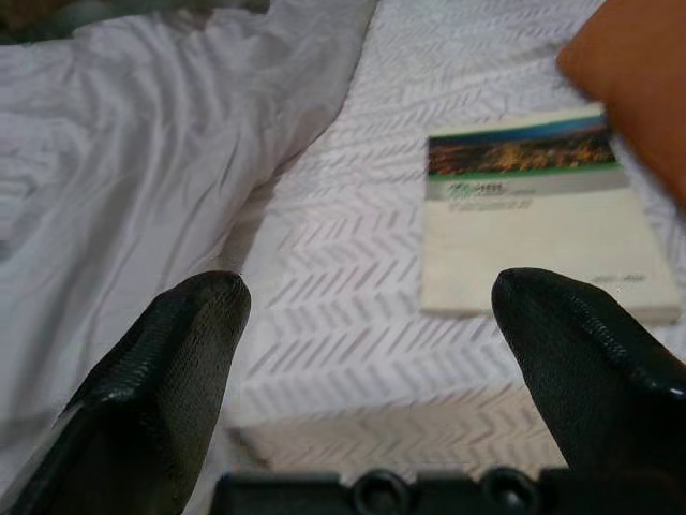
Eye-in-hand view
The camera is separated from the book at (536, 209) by 17 inches.
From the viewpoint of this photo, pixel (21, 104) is 33 inches away.
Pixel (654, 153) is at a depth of 16 inches.
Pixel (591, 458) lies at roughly 3 inches from the camera.
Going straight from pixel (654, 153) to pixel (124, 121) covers 28 inches.
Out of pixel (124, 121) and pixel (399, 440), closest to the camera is pixel (399, 440).
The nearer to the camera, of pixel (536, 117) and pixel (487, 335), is pixel (487, 335).
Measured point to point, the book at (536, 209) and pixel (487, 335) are 6 inches apart.
